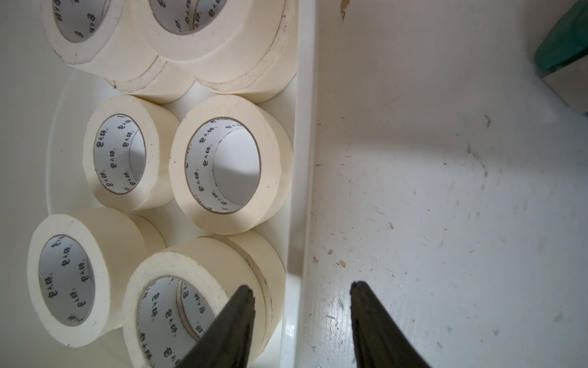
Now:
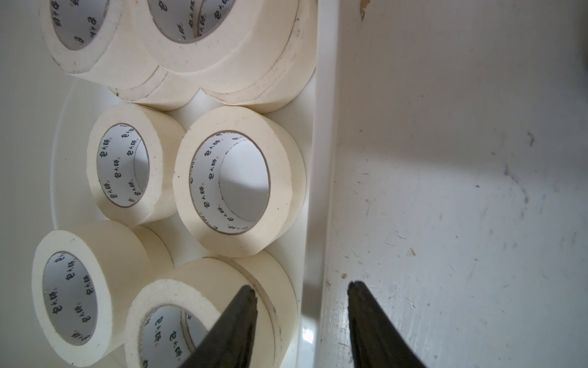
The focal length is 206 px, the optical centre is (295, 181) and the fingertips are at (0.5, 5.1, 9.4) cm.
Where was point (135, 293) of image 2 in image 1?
[132, 269]
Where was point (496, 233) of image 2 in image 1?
[461, 204]
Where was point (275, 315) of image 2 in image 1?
[266, 286]
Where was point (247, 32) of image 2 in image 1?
[239, 24]
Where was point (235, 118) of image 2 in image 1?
[228, 105]
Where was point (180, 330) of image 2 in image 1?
[176, 308]
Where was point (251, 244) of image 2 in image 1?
[243, 221]
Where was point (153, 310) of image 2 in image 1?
[151, 283]
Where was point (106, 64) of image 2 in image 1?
[107, 56]
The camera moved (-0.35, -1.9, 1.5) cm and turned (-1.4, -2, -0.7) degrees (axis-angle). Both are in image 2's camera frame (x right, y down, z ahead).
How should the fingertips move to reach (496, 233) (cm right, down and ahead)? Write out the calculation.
In image 1: (461, 204)
Lens distortion: small
Without the rotation = (461, 204) rotated by (1.4, 2, 0.7) degrees = (472, 202)
Parallax in y = 202 − 233 = -31 px
Pixels from centre = 202 − 181 = 21 px
Depth = (focal length × move down − pixels from centre × move ahead) ÷ parallax = (206 × (-1.9) − 21 × 1.5) ÷ (-31) = (-391.4 − 31.5) ÷ (-31) = -422.9 ÷ (-31) = 13.6 cm
Right of the camera ≈ 13.2 cm
Down from the camera ≈ 3.2 cm
From the fingertips = (right, down, depth) − fingertips = (13.2, 3.2, 13.6) − (0.5, 5.1, 9.4) = (12.7, -1.9, 4.2) cm
Between the fingers? no
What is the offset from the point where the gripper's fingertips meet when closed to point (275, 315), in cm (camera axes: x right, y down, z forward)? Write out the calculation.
In image 1: (266, 286)
Lens distortion: small
Without the rotation = (266, 286) rotated by (1.4, 2, 0.7) degrees = (272, 279)
Parallax in y = 279 − 315 = -36 px
Pixels from centre = 279 − 181 = 98 px
Depth = (focal length × move down − pixels from centre × move ahead) ÷ parallax = (206 × (-1.9) − 98 × 1.5) ÷ (-36) = (-391.4 − 147) ÷ (-36) = -538.4 ÷ (-36) = 15.0 cm
Right of the camera ≈ -1.5 cm
Down from the camera ≈ 9.1 cm
From the fingertips = (right, down, depth) − fingertips = (-1.5, 9.1, 15.0) − (0.5, 5.1, 9.4) = (-2.0, 4.0, 5.6) cm
Between the fingers? no
